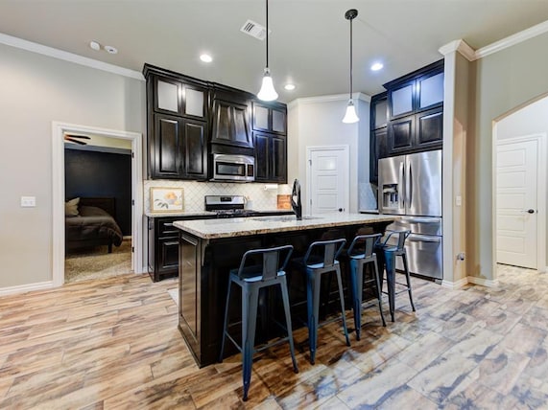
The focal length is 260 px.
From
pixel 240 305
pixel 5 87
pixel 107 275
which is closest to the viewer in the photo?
pixel 240 305

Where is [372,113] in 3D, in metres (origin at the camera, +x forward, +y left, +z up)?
(4.83, -1.87, 1.74)

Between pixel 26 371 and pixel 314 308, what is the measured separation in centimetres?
205

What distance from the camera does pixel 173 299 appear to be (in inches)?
118

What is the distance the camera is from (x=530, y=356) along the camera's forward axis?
75.3 inches

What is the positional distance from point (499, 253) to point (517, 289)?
151cm

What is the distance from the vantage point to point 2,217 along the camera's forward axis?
3076 millimetres

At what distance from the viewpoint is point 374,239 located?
2.26 m

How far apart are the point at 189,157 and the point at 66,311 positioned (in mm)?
2465

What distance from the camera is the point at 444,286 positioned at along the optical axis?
3354 mm

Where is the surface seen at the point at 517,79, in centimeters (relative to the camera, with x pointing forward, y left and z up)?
(305, -293, 151)

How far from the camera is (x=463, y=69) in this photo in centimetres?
336

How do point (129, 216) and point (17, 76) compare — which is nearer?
point (17, 76)

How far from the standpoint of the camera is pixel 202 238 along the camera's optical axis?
5.37 feet

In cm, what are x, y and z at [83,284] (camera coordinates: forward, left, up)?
(353, 261, -108)

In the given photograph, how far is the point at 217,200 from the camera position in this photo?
460cm

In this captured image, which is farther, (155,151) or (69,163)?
(69,163)

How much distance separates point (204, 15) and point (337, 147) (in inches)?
116

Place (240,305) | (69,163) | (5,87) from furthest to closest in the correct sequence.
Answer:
1. (69,163)
2. (5,87)
3. (240,305)

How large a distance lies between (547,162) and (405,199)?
2374 millimetres

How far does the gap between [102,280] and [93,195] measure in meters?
4.52

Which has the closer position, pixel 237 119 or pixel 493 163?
pixel 493 163

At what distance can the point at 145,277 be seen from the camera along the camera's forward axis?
3.81m
